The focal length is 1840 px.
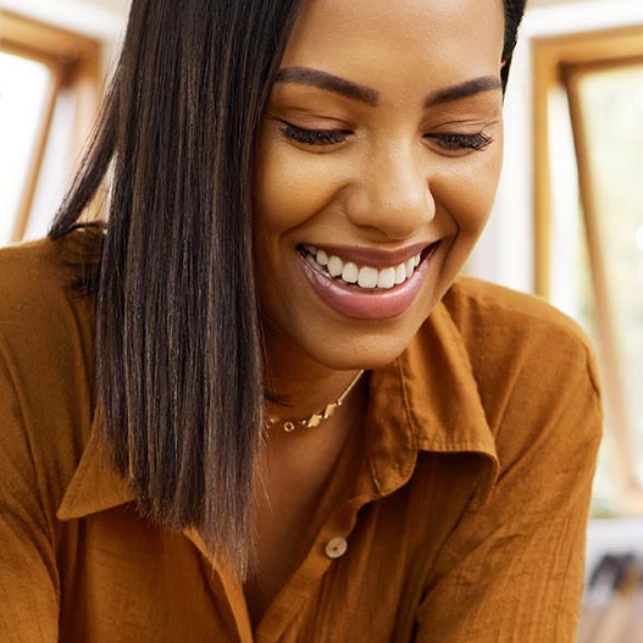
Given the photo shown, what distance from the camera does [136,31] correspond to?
1.19 meters

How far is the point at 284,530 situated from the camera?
1299 millimetres

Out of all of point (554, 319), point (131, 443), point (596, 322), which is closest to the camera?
point (131, 443)

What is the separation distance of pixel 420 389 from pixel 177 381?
197 millimetres

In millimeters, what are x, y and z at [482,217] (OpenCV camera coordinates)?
(101, -65, 1168)

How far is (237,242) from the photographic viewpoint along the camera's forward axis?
114 cm

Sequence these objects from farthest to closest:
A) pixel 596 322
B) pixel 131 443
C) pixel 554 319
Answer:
pixel 596 322 → pixel 554 319 → pixel 131 443

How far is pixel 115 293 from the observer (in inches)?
46.4

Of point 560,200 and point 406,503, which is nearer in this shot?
point 406,503

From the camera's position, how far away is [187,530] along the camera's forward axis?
3.74ft

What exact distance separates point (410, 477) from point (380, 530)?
0.14 feet

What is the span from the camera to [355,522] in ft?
4.06

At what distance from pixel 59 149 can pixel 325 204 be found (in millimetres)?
3056

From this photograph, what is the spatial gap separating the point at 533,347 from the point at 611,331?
2.76 meters

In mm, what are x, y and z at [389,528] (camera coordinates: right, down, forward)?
(47, 143, 1259)

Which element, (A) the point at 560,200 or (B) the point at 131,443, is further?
(A) the point at 560,200

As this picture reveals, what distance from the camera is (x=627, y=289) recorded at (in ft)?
13.3

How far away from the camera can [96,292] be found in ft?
3.97

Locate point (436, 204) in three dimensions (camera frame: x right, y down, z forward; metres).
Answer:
(0.07, -0.07, 1.15)

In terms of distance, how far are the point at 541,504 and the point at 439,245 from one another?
201mm

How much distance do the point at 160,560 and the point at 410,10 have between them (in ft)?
1.24

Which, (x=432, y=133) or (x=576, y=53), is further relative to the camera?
(x=576, y=53)

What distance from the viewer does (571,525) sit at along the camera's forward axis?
4.14 ft
